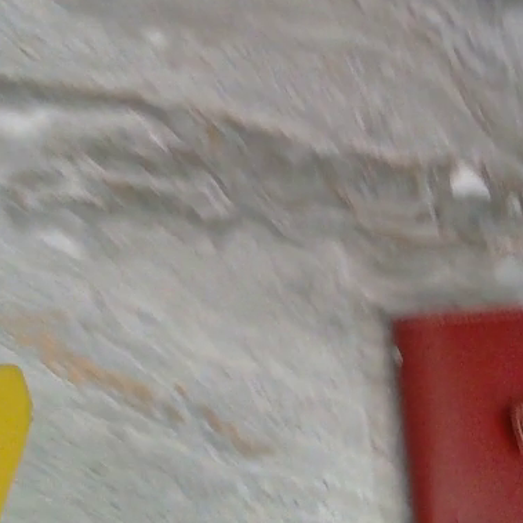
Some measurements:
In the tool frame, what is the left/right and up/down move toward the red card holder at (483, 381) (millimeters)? Right by 80 mm, then down by 99 mm.
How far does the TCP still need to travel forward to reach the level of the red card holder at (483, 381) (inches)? 4.1 in.
